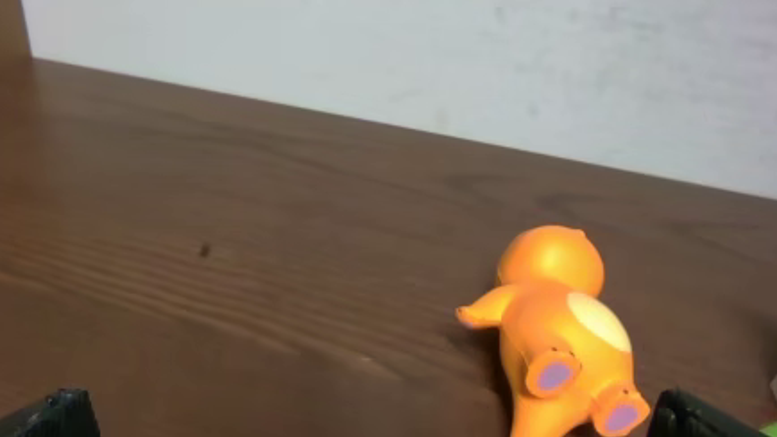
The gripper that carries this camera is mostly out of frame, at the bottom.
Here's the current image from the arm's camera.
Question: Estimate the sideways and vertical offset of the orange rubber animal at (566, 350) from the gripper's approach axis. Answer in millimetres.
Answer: Right 95 millimetres, down 101 millimetres.

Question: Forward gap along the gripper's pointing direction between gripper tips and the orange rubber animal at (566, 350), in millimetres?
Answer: ~143 millimetres.

